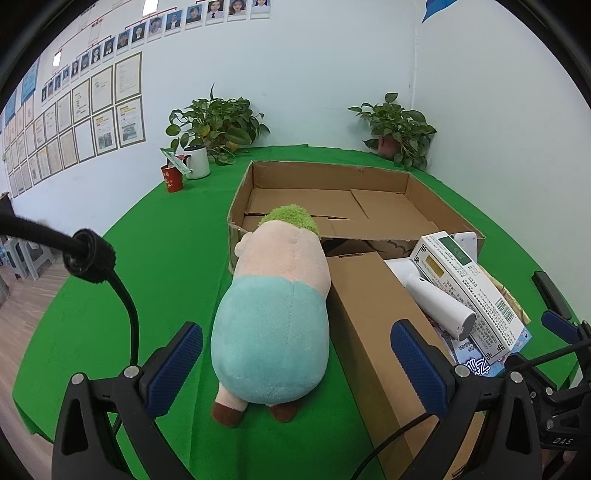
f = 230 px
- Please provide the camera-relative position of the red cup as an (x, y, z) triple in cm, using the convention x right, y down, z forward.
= [-38.7, -22.9, 62.6]
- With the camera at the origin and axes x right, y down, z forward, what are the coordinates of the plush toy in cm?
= [-1.3, 4.3, 15.2]
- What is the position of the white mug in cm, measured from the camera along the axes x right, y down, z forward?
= [-33.8, -31.7, 69.9]
